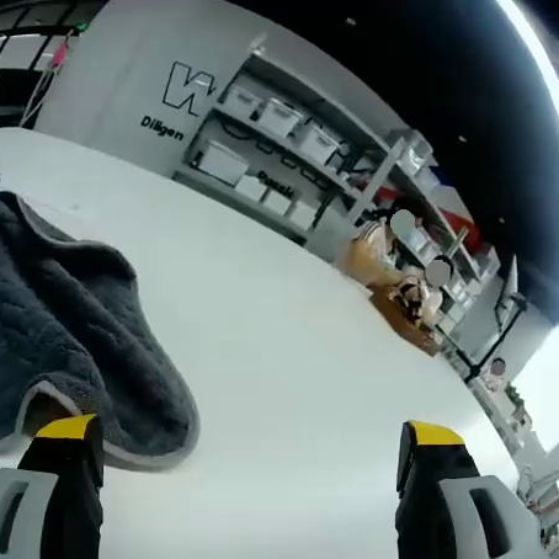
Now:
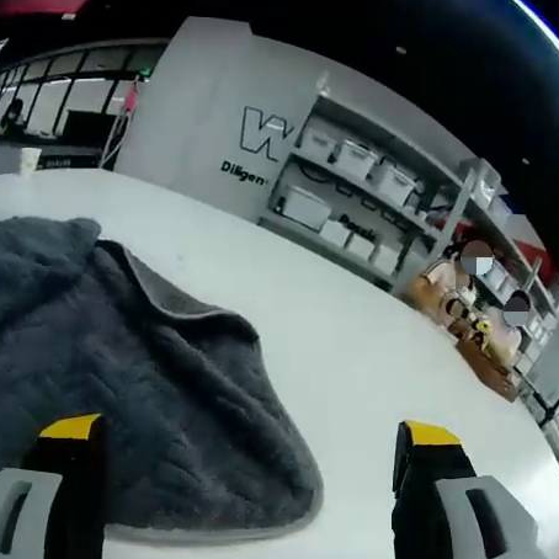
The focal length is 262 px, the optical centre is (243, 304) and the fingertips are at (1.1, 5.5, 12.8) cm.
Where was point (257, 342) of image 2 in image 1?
[134, 281]
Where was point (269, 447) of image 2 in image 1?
[139, 375]
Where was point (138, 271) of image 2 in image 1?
[27, 214]
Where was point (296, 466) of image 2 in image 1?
[168, 396]
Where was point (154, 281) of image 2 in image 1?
[39, 220]
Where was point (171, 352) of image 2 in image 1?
[50, 286]
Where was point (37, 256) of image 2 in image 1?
out of view
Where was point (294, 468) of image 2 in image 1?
[166, 398]
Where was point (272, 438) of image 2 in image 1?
[143, 367]
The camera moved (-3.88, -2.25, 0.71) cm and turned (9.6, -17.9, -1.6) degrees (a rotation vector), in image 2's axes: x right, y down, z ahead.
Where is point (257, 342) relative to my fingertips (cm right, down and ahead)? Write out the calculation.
In image 1: (134, 281)
Lens distortion: too large to triangulate
Depth ≈ 26.6 cm
Right of the camera = (x − centre x) × depth / focal length = (257 − 243) × 26.6 / 262 = 1.4 cm
Down from the camera = (y − centre y) × depth / focal length = (342 − 304) × 26.6 / 262 = 3.9 cm
From the fingertips = (right, down, depth) − fingertips = (1.4, 3.9, 26.6) − (1.1, 5.5, 12.8) = (0.3, -1.6, 13.8) cm
Between the fingers? no
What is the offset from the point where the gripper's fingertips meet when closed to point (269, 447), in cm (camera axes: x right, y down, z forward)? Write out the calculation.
In image 1: (139, 375)
Lens distortion: too large to triangulate
Depth ≈ 16.1 cm
Right of the camera ≈ 1.8 cm
Down from the camera ≈ 9.9 cm
From the fingertips = (right, down, depth) − fingertips = (1.8, 9.9, 16.1) − (1.1, 5.5, 12.8) = (0.7, 4.4, 3.3) cm
Between the fingers? no
